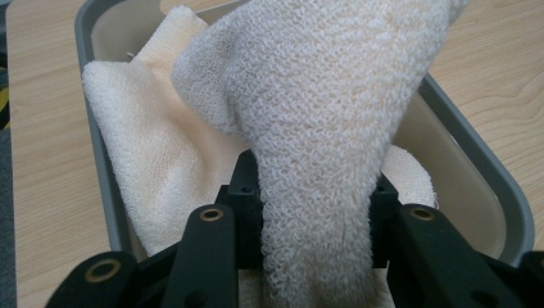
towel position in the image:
(313, 128)
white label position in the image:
no white label in this image
